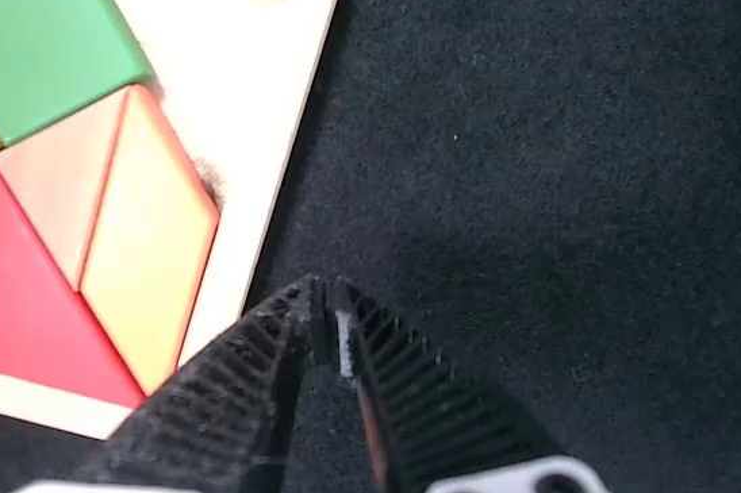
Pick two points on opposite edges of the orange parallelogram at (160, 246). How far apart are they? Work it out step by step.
Real size ≈ 2.6 cm
Endpoints: (94, 230), (206, 258)
Apparent size = √((206 − 94)² + (258 − 230)²) = 115 px
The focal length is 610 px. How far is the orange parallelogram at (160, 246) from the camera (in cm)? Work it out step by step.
Depth = focal length × real size ÷ apparent size = 610 × 2.6 ÷ 115 = 13.8 cm
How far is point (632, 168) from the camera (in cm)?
15.7
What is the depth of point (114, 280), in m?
0.142
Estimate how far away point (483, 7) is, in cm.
14.9
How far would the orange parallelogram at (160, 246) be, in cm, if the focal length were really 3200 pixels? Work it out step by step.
Depth = focal length × real size ÷ apparent size = 3200 × 2.6 ÷ 115 = 72.3 cm
